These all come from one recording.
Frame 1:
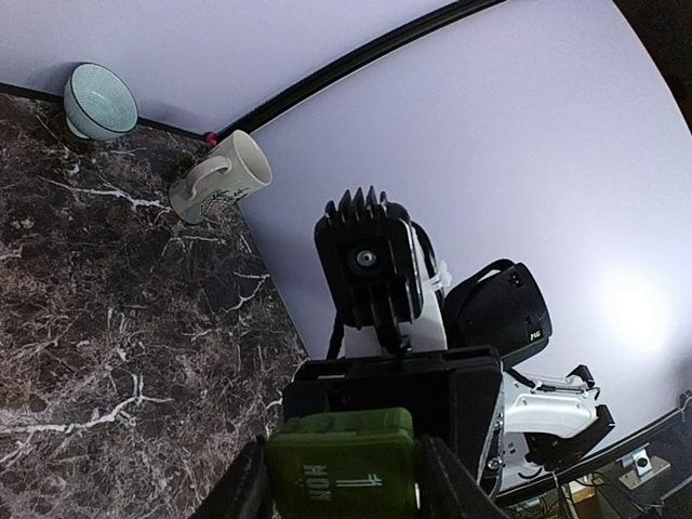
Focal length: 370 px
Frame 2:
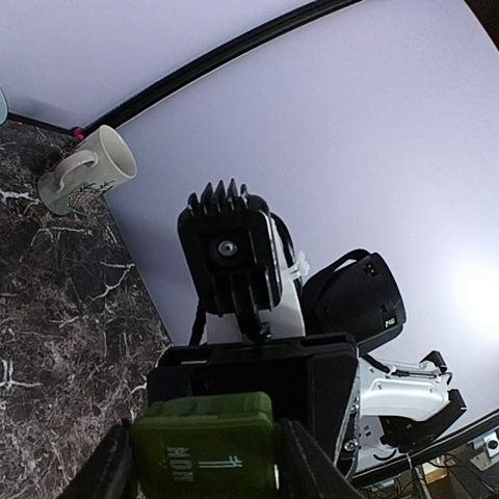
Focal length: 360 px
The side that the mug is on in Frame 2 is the left.
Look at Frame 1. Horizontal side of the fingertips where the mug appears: left
